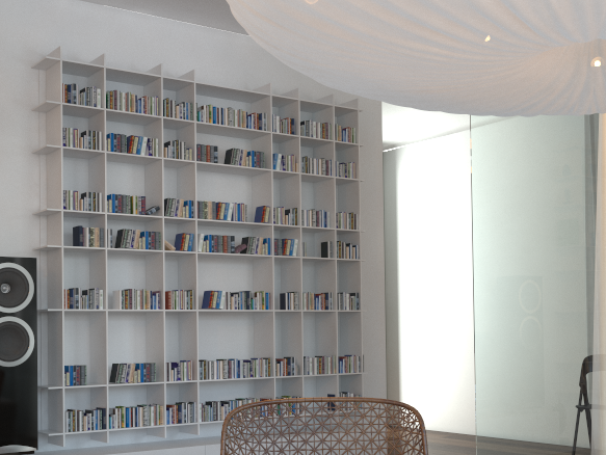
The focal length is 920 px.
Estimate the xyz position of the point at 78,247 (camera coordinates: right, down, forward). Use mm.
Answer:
(-1169, 109, 4824)

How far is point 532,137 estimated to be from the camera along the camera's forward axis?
11.4 ft

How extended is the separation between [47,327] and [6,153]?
3.08 feet

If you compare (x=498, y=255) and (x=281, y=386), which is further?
(x=281, y=386)

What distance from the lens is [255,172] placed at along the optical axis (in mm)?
5631

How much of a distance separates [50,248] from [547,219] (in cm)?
266

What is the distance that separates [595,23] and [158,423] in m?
3.92

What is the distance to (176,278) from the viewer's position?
5379 millimetres

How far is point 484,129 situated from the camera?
3.67m

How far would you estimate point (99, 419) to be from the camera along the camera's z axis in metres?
4.80

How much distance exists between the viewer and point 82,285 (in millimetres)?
5047

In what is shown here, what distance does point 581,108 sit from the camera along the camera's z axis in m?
2.13

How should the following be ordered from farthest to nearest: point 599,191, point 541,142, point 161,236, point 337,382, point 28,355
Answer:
point 337,382 → point 161,236 → point 28,355 → point 541,142 → point 599,191

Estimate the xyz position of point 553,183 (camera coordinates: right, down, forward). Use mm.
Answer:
(915, -160, 3366)

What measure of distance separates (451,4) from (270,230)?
4.06m

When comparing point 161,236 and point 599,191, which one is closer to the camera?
point 599,191

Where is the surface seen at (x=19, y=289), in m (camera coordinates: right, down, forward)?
(-1.39, 0.31, 4.54)

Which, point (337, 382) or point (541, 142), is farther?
point (337, 382)

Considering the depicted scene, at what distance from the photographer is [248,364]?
5.34 metres

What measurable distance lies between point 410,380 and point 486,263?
538cm

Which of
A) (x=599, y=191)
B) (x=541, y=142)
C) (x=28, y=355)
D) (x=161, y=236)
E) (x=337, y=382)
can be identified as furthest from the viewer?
(x=337, y=382)

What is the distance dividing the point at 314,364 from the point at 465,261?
3.06 metres

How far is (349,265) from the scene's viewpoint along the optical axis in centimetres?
598
